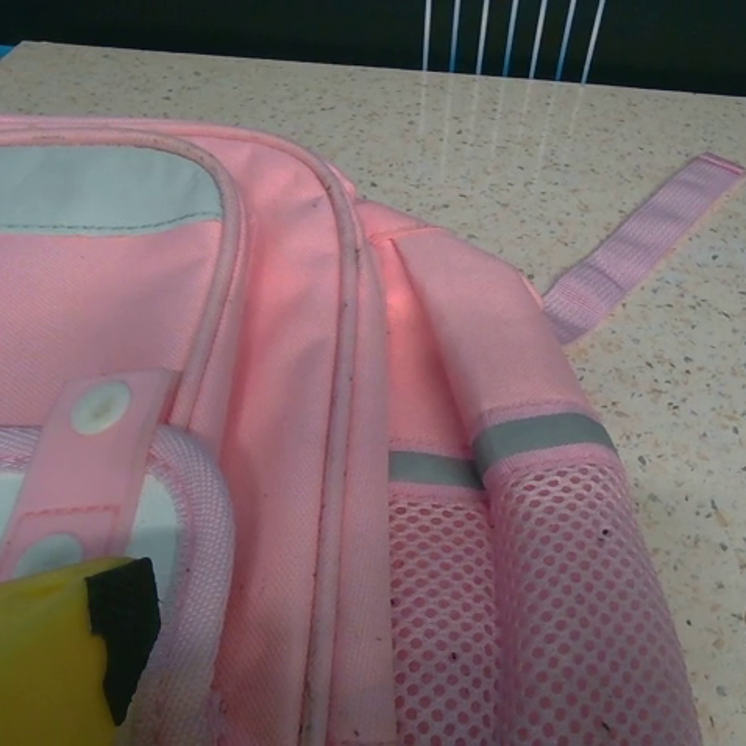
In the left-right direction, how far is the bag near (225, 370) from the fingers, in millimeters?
It's 51 millimeters left.
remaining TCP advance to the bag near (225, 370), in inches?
Approximately 2.1 inches.
